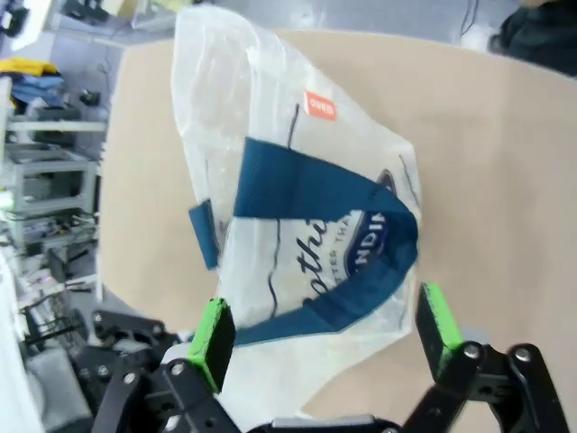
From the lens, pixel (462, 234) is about 14.2 in away.
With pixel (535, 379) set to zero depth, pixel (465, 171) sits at 11.2 in.
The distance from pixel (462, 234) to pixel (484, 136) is 4.9 in.
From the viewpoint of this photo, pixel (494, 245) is 13.4 in away.
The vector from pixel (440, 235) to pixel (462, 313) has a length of 4.0 in.
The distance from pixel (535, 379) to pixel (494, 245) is 12.8 in.
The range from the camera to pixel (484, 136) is 13.3 in.
